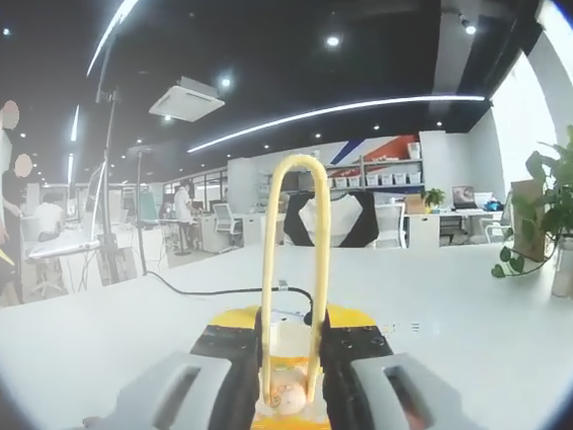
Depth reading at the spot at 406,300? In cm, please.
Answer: 34.6 cm
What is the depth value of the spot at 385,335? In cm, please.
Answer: 25.5 cm
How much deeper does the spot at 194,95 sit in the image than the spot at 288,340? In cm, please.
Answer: 217.3 cm
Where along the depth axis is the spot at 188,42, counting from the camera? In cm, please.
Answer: 170.5 cm
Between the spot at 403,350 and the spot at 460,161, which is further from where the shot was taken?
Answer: the spot at 460,161
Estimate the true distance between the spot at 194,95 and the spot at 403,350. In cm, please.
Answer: 322.1 cm
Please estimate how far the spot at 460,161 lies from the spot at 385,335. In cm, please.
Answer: 491.9 cm
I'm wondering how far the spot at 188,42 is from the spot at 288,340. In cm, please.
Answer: 288.9 cm
